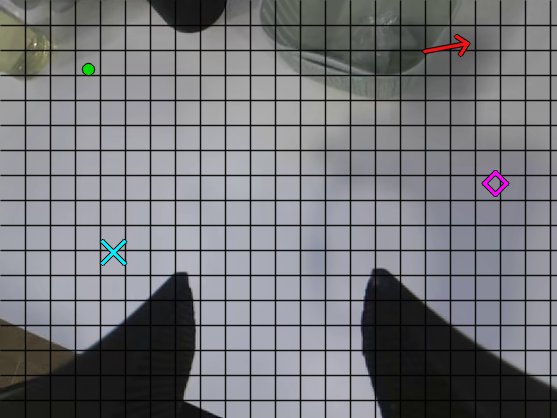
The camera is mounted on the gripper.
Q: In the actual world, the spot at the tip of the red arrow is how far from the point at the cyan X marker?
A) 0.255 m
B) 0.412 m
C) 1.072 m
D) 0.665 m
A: B
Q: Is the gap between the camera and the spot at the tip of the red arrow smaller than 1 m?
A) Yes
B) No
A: A
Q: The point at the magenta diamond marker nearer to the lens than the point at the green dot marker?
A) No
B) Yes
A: B
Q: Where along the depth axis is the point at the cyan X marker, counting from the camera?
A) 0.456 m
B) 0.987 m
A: A
